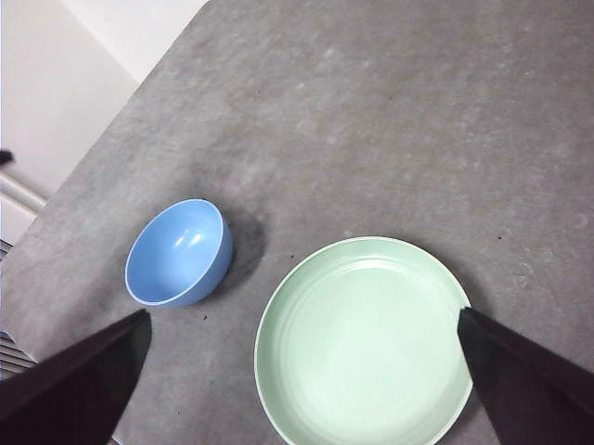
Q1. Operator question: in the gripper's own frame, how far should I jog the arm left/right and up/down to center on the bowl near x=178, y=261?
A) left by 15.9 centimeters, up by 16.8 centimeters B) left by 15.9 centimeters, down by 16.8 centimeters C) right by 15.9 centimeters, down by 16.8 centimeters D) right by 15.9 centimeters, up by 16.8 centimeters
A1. B) left by 15.9 centimeters, down by 16.8 centimeters

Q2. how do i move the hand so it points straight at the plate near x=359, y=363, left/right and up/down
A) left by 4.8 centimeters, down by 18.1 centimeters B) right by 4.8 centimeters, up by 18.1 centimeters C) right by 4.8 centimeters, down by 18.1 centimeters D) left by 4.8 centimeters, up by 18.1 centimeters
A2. C) right by 4.8 centimeters, down by 18.1 centimeters

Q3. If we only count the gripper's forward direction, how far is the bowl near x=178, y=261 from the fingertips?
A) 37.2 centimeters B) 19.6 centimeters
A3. A) 37.2 centimeters

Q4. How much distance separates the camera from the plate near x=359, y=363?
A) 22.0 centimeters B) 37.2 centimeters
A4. B) 37.2 centimeters

